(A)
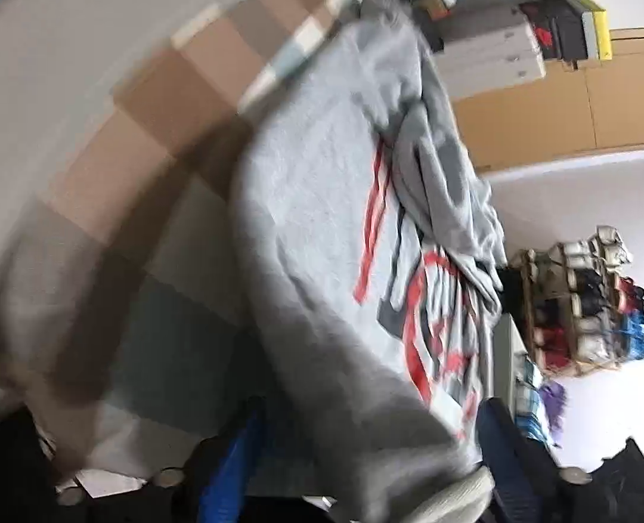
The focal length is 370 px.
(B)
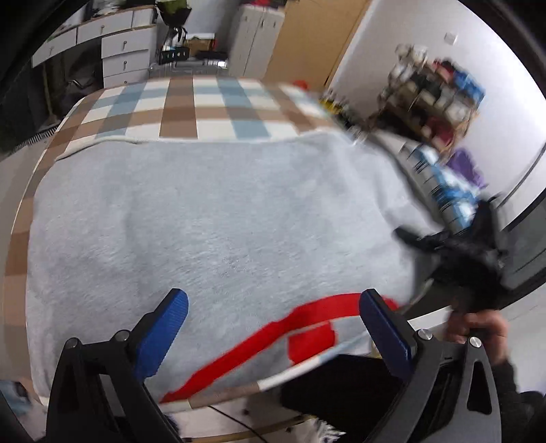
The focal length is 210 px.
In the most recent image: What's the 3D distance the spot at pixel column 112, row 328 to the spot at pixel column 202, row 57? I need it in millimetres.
Around 1389 millimetres
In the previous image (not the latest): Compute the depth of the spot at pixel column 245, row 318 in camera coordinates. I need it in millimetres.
Around 218 millimetres
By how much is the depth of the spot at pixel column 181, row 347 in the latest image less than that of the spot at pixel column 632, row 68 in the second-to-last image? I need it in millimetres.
1171 millimetres
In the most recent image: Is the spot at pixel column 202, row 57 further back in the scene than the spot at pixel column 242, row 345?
Yes
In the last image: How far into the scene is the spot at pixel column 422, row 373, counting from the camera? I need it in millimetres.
Around 45 millimetres
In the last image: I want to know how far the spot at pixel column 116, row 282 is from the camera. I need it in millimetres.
Around 137 millimetres
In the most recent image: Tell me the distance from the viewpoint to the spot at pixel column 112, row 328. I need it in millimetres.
Around 114 millimetres
